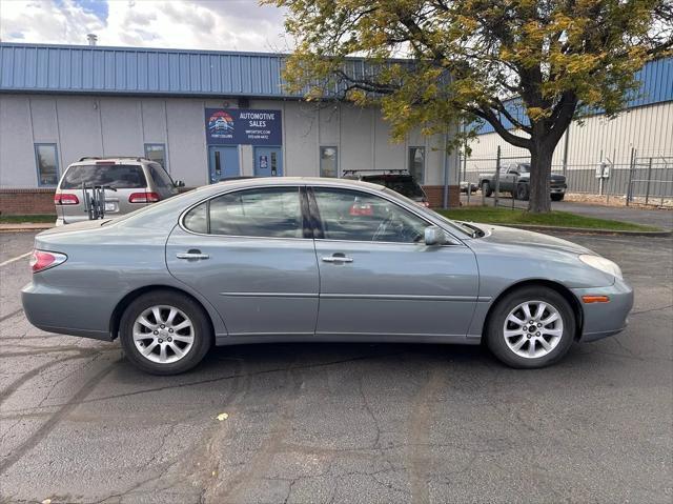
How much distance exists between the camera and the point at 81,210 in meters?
8.28

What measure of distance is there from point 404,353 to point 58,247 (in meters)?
3.03

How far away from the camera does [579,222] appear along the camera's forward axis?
44.5ft

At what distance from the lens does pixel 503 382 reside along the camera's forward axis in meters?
3.74

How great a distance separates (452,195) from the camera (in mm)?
18031

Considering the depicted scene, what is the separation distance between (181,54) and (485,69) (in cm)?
952

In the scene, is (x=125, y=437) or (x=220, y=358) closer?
(x=125, y=437)

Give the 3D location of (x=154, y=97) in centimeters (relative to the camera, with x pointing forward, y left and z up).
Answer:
(1568, 602, 510)

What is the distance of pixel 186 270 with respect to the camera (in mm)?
3682

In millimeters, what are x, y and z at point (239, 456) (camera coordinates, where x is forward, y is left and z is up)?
(2793, 572, -1200)

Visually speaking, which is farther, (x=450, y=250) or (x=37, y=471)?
(x=450, y=250)

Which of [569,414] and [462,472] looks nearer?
[462,472]

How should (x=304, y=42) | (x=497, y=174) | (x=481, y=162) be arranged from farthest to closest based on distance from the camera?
(x=481, y=162)
(x=497, y=174)
(x=304, y=42)

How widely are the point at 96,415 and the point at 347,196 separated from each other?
8.05 feet

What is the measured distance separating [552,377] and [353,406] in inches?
66.5

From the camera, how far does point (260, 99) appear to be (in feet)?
53.7

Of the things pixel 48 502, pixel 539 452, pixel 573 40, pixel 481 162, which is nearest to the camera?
pixel 48 502

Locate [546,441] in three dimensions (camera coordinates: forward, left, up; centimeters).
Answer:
(296, -131, -118)

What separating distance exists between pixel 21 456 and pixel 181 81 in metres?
14.5

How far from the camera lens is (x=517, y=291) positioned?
3842 millimetres

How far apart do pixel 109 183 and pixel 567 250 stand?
7623mm

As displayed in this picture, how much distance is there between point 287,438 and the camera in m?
2.98

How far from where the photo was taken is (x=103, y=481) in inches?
101
